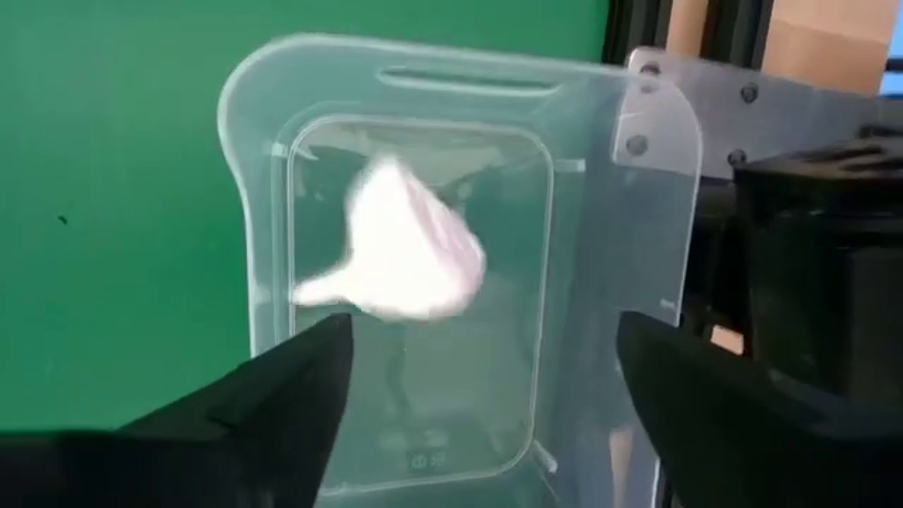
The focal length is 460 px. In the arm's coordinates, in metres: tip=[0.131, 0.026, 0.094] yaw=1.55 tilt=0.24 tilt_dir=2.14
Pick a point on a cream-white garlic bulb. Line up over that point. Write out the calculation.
Cream-white garlic bulb: pixel (409, 247)
Going straight down, the gripper lands at: (447, 268)
Offset right in the picture ≈ -0.013 m
Offset up in the picture ≈ 0.008 m
Picture right, in the arm's axes = (cos(yaw), sin(yaw)) = (cos(1.55), sin(1.55)) = (0.021, 1.000)
Picture up, in the arm's axes = (-sin(yaw), cos(yaw)) = (-1.000, 0.021)
Move = offset right · picture right + offset up · picture up = -0.013 · (0.021, 1.000) + 0.008 · (-1.000, 0.021) = (-0.008, -0.013) m
Target = tip + move = (0.131, 0.026) + (-0.008, -0.013) = (0.123, 0.013) m
Distance to move = √((-0.008)² + (-0.013)²) = 0.015 m
Lined up already (within 0.02 m)? 0.015 < 0.02, so yes
